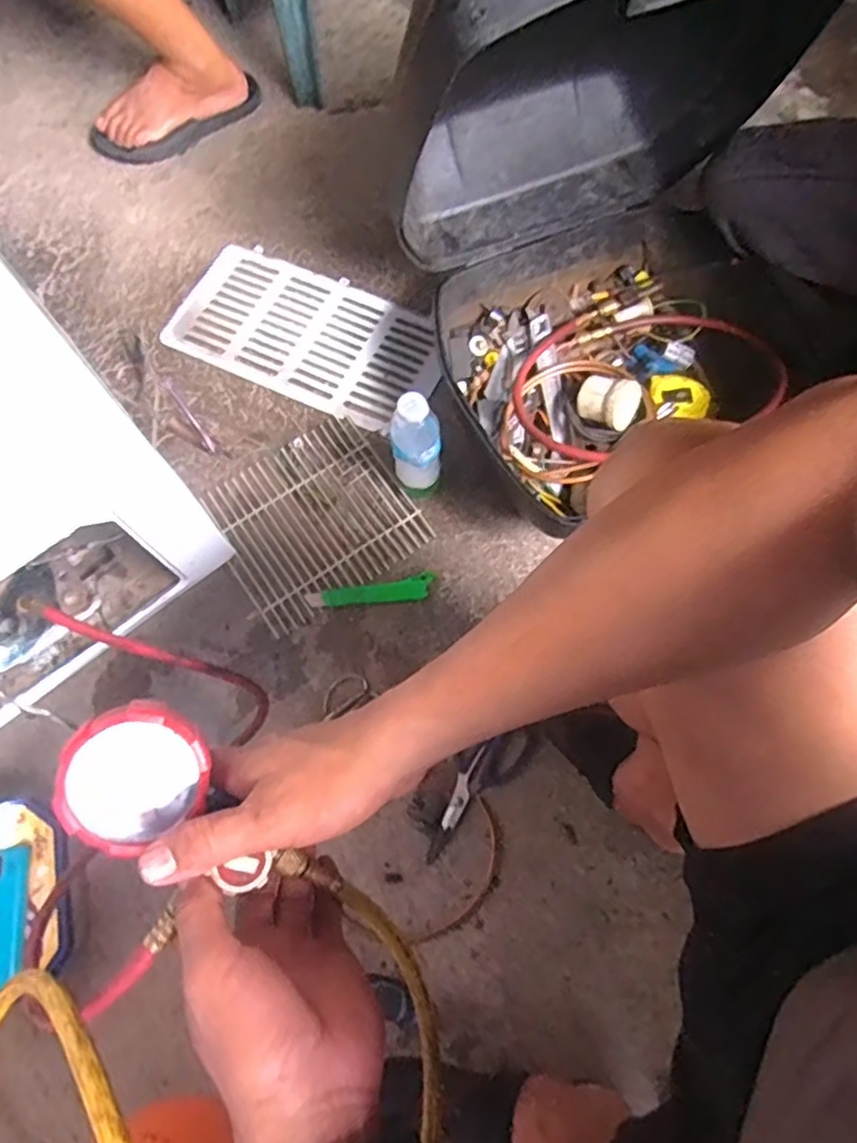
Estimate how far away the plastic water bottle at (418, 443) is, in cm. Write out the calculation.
Edge pixels: (408, 392), (423, 494)
True size parallel to the image plane ~ 12.2 cm
Apparent size = sqrt((423 - 408)**2 + (494 - 392)**2) = 103 px
Focal length ~ 660 px
Distance = focal length * true size / apparent size = 660 * 12.2 / 103 = 78.2 cm
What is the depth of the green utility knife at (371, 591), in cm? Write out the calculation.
Edge pixels: (308, 603), (437, 578)
True size parallel to the image plane ~ 16.1 cm
Apparent size = sqrt((437 - 308)**2 + (603 - 578)**2) = 131 px
Distance = focal length * true size / apparent size = 660 * 16.1 / 131 = 81.1 cm
